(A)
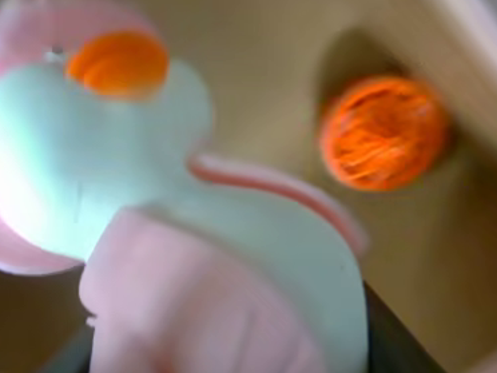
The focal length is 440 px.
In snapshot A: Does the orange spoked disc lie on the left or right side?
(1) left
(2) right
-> 2
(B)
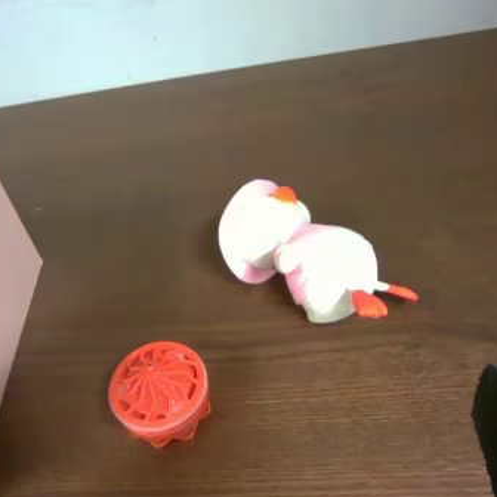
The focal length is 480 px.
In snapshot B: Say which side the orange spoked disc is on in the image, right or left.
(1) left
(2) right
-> 1
